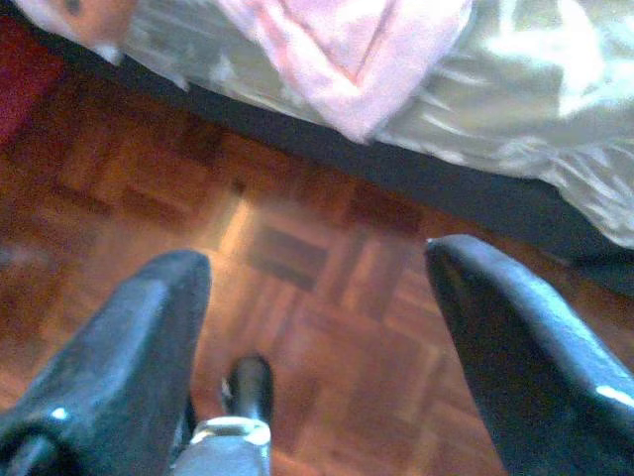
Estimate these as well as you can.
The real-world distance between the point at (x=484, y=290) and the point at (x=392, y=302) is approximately 642 mm.
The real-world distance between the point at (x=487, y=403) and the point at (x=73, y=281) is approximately 788 mm.
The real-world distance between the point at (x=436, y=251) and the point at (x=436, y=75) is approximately 283 mm.
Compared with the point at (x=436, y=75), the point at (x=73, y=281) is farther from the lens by 376 mm.
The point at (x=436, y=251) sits 98 mm from the camera.
